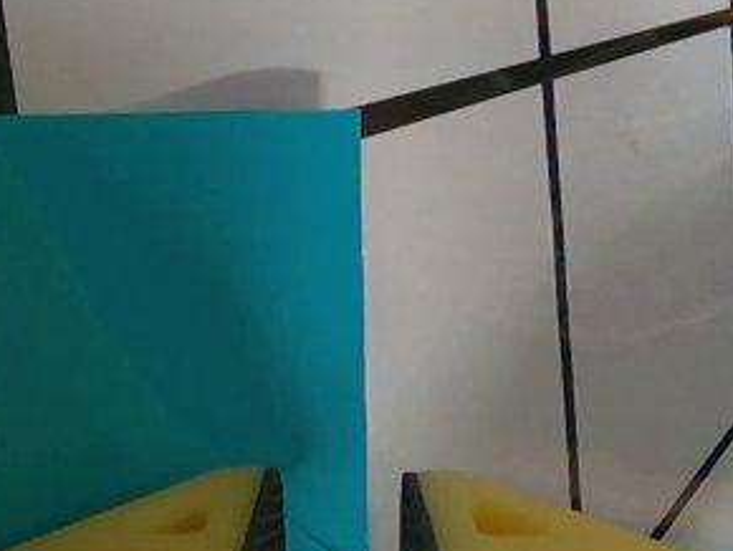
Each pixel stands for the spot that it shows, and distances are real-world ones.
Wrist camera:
Input: Judging from the image, how far is the spot at 205,355 from the spot at 286,147?
Output: 21 millimetres.
Input: The spot at 1,24 is how far from the camera?
Output: 79 millimetres.
Input: what is distance of the spot at 157,39 to the camera
Output: 93 millimetres.
Input: The spot at 279,188 is how far from the camera?
Output: 97 millimetres.
